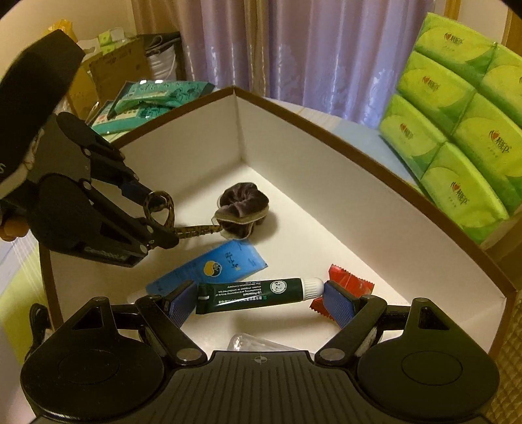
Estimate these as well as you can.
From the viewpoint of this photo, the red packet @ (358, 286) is 8 inches away.
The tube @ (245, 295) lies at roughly 5 inches from the camera.
